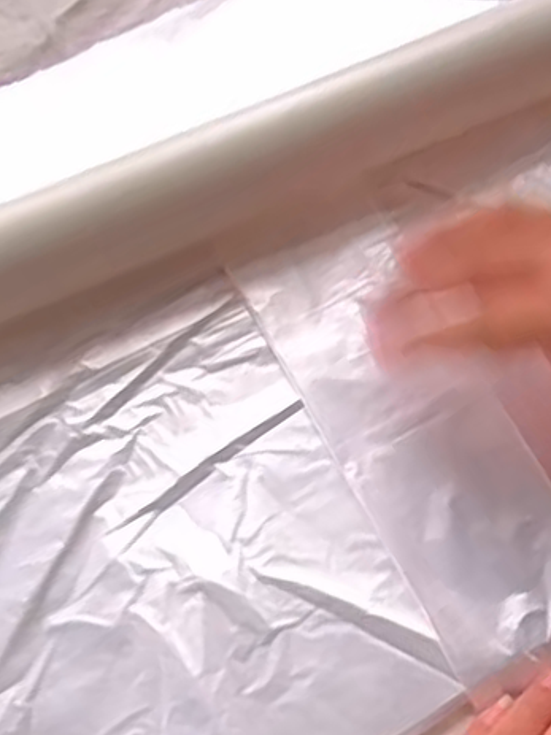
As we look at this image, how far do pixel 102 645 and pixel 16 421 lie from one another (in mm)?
89

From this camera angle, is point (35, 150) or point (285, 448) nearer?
point (285, 448)

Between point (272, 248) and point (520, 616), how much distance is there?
0.17 m

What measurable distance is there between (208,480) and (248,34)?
0.663 ft

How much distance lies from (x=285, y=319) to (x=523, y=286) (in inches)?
4.15

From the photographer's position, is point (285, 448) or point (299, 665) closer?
point (299, 665)

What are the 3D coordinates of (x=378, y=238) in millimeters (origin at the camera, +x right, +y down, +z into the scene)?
(41, -50, 370)

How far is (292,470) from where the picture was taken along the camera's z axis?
0.34 metres

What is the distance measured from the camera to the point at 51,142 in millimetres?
408

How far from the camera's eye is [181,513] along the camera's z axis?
33.8cm

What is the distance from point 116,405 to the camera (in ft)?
1.17

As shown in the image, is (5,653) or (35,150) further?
(35,150)

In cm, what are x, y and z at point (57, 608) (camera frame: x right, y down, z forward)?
(-7.3, 8.3, 33.0)

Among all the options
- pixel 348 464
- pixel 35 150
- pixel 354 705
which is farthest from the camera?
pixel 35 150

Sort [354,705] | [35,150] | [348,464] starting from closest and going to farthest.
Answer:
[354,705] → [348,464] → [35,150]

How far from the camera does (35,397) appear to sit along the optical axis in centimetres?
36.1

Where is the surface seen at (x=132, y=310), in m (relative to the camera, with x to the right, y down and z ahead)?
(-0.053, -0.021, 0.369)

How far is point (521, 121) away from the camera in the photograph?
373 mm

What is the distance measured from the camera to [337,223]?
0.38 metres

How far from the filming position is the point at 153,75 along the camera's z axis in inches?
16.43

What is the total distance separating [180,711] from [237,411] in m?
0.11

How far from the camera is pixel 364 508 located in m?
0.33

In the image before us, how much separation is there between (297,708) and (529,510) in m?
0.10
